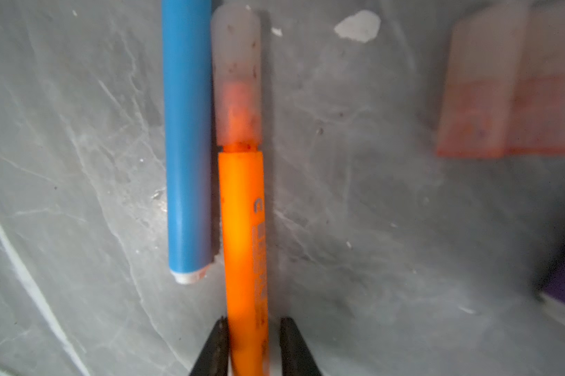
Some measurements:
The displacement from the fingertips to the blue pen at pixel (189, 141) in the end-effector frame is 1 inch left, 3 inches up and 0 inches forward.
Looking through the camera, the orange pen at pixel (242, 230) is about 3 inches away.
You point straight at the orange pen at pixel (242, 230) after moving 0 inches left and 2 inches up.
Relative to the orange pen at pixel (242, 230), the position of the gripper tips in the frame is lower.
